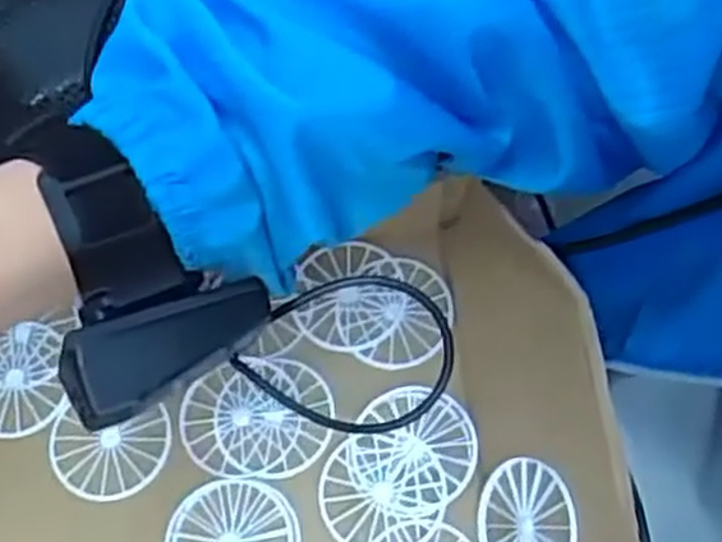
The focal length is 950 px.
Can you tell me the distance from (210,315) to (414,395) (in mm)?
112

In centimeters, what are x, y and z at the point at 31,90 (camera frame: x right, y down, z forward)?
(-14.5, -8.0, 42.2)

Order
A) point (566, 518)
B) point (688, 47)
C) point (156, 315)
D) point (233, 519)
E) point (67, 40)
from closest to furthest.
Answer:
point (688, 47), point (156, 315), point (566, 518), point (233, 519), point (67, 40)

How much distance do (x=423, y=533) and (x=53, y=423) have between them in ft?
0.535

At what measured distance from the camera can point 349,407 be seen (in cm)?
40.2

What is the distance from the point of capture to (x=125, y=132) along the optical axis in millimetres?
303

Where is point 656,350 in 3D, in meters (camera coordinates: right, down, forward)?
(0.130, 0.035, 0.419)

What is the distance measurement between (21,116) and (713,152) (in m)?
0.292

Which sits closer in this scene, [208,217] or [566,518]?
[208,217]

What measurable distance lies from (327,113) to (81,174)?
81 millimetres

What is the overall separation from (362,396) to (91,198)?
15.6 centimetres

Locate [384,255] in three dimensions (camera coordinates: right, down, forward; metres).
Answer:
(0.010, -0.007, 0.422)

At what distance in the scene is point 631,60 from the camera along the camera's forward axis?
0.297 m

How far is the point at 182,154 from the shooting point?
0.297 metres

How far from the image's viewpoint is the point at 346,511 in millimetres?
381

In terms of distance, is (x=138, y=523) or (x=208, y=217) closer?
(x=208, y=217)

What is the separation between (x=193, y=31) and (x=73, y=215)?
0.226 feet

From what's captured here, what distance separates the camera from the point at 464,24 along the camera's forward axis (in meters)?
0.289

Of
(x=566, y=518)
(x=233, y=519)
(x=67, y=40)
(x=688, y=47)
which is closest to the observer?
(x=688, y=47)

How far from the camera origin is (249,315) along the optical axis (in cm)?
33.1

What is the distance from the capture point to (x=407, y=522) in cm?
37.9

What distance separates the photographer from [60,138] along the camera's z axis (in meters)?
0.312
